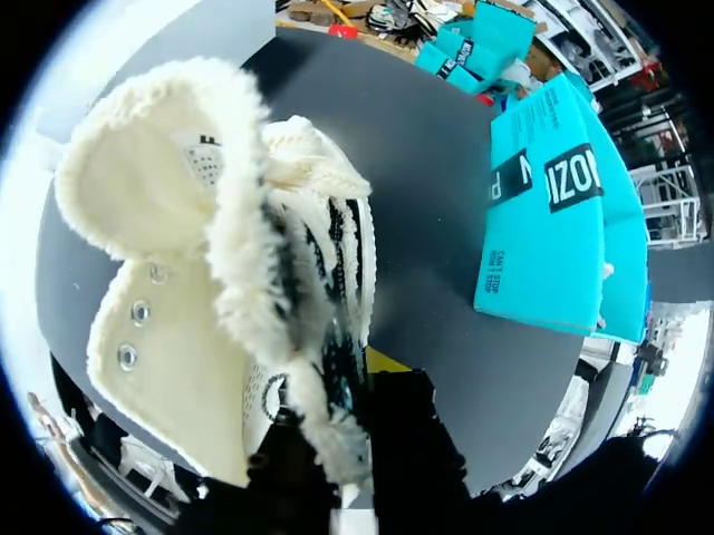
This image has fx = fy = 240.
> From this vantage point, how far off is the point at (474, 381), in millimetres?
250 millimetres.
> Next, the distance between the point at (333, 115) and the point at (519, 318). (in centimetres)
28.3 centimetres.
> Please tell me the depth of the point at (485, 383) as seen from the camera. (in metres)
0.254 metres.
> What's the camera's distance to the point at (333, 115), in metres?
0.223 metres.
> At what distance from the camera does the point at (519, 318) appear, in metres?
0.175 metres.
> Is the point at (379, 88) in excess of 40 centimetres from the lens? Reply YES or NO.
NO.
